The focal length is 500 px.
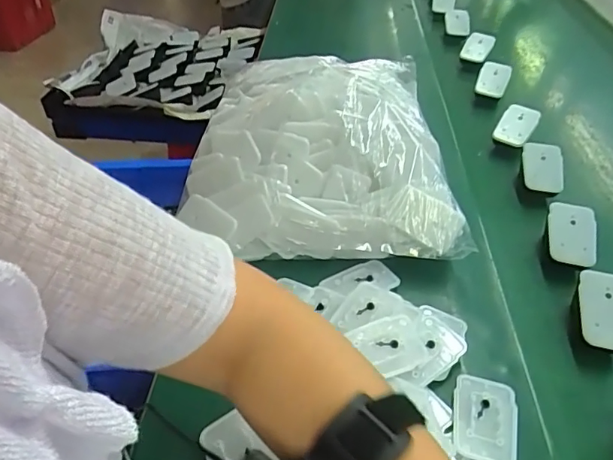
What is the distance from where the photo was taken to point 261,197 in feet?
1.594

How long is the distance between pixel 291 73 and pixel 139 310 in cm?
41.6

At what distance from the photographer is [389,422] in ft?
0.801

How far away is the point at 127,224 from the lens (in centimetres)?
23.1

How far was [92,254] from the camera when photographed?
214 millimetres

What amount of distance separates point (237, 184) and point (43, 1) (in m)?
1.978

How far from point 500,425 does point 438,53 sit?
711 mm

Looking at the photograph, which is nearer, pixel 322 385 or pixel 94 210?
pixel 94 210

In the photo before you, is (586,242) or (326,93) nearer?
(586,242)

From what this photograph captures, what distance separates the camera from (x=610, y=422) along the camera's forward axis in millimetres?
374

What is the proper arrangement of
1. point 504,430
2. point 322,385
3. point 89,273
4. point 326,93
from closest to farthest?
point 89,273 < point 322,385 < point 504,430 < point 326,93

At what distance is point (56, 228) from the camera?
8.02 inches

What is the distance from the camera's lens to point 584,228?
47.7 centimetres

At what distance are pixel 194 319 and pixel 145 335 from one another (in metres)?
0.025

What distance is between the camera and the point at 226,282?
0.267 metres

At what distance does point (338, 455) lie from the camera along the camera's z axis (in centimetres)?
24.0

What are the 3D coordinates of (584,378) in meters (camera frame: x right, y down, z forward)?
(0.223, 0.119, 0.404)

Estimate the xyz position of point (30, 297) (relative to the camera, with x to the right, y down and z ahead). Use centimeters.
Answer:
(-10.2, 2.5, 18.5)

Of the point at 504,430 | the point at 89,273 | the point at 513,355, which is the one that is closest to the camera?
the point at 89,273

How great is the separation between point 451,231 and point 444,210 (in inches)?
0.83

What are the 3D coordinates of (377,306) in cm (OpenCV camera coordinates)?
(5.9, 6.4, 42.1)

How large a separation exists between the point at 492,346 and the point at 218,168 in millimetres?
309

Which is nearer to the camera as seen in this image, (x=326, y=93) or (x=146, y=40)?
(x=326, y=93)
